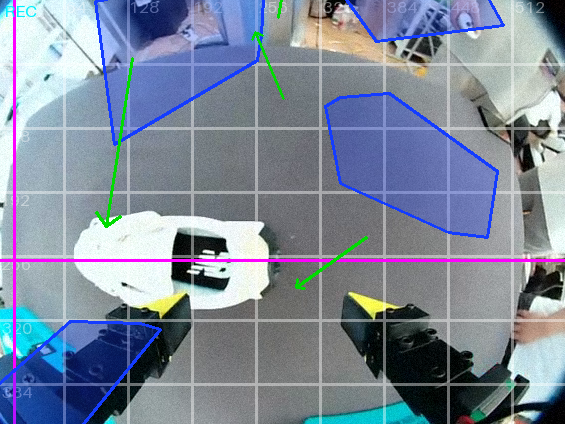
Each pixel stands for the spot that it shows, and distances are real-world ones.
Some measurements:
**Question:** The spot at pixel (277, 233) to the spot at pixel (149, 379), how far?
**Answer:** 32.4 cm

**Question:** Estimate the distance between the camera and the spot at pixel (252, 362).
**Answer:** 23.5 cm

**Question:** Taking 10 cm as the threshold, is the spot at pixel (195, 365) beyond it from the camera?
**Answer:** yes

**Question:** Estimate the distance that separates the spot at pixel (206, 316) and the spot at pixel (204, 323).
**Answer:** 1.0 cm

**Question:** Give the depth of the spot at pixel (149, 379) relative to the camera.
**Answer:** 21.6 cm

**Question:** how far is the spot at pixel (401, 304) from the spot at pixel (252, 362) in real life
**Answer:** 22.3 cm

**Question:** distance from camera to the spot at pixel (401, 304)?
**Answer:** 25.4 cm

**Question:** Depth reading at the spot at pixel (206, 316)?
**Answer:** 24.3 cm

